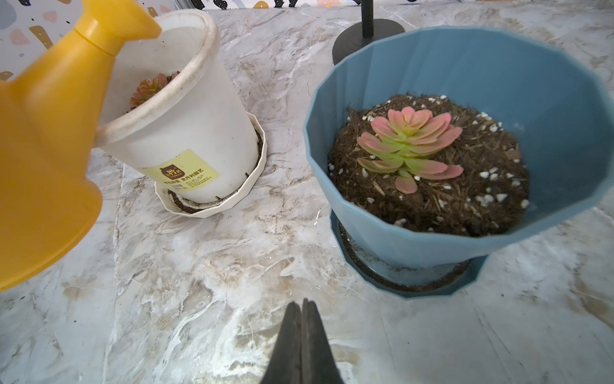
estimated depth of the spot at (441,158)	13.8 centimeters
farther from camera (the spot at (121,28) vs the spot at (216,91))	the spot at (216,91)
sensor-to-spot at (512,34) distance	12.1 centimeters
